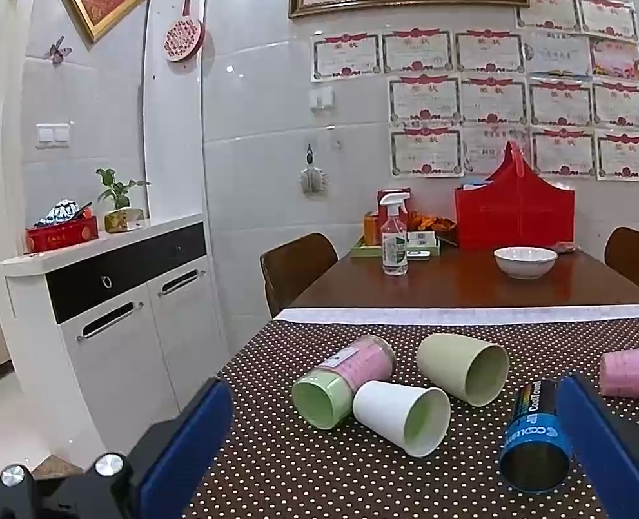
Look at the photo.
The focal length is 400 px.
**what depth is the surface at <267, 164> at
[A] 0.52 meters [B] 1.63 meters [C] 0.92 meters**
B

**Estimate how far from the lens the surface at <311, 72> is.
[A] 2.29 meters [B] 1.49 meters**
B

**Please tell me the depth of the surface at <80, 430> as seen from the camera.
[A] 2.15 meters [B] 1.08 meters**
B

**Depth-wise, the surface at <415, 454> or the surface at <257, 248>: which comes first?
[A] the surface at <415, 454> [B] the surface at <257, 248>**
A

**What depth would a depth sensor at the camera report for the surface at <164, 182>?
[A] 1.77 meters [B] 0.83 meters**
A

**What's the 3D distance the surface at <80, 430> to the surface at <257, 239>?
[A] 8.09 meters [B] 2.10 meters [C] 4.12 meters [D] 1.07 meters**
D

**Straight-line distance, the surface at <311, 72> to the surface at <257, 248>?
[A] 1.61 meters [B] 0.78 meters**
B

